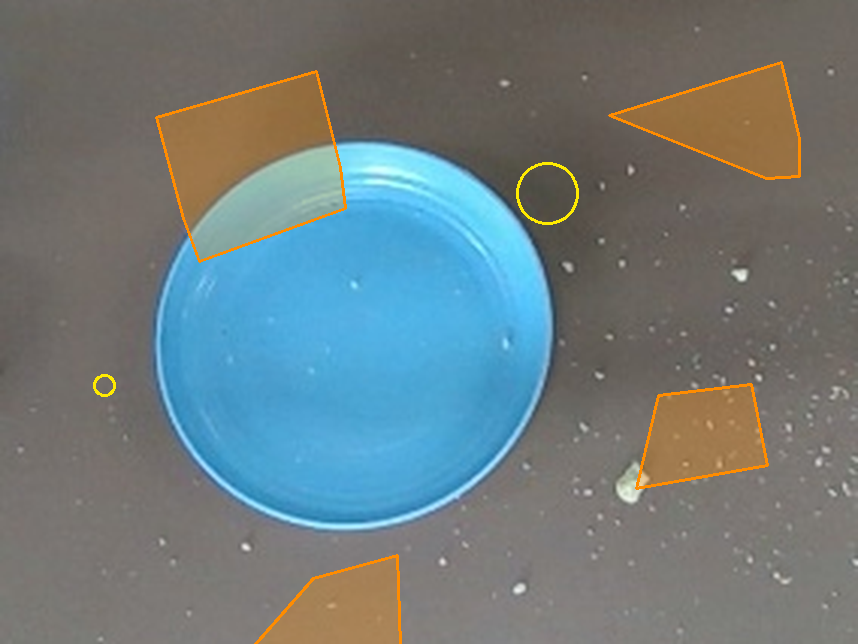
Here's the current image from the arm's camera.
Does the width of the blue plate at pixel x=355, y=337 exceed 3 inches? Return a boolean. true
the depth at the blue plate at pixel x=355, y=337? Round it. About 24 inches.
